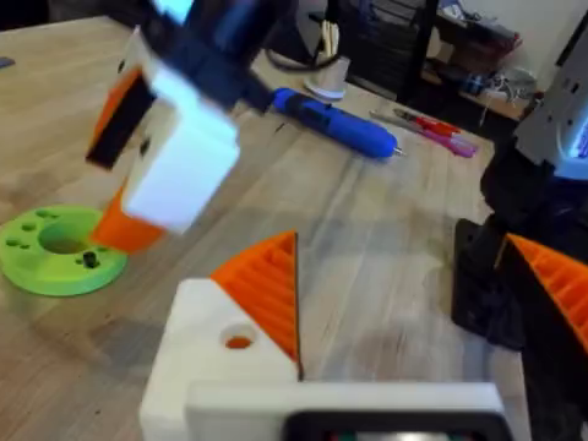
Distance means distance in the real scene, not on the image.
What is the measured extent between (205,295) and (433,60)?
2.048 m

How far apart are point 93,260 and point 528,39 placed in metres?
2.450

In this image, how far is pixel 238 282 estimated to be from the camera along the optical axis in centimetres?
13.5

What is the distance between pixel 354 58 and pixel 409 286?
145.2cm

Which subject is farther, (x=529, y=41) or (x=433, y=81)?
(x=529, y=41)

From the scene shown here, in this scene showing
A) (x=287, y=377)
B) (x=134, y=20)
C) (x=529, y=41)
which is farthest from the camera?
(x=529, y=41)

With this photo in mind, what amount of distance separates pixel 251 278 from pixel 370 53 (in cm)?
169.9

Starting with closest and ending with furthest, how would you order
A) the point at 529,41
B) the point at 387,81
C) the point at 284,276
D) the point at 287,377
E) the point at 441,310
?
the point at 287,377
the point at 284,276
the point at 441,310
the point at 387,81
the point at 529,41

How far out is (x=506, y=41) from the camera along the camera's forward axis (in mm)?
1979

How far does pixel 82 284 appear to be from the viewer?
0.317m

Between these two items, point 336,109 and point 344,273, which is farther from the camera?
point 336,109

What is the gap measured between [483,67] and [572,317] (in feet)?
7.167

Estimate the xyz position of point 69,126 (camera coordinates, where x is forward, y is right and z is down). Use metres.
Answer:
(0.500, -0.251, -0.104)

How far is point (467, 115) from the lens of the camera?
201.2cm

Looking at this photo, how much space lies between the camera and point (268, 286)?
0.135 metres

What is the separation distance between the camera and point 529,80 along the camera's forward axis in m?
2.222

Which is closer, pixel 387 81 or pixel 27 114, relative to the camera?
pixel 27 114

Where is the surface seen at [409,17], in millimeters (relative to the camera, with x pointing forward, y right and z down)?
(1589, 411, -719)

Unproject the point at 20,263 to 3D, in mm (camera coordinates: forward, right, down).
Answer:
(310, -190, 30)

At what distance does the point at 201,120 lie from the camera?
8.25 inches

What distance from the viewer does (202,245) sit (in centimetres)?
40.8

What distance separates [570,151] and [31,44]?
2.263 ft

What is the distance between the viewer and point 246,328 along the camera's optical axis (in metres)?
0.116
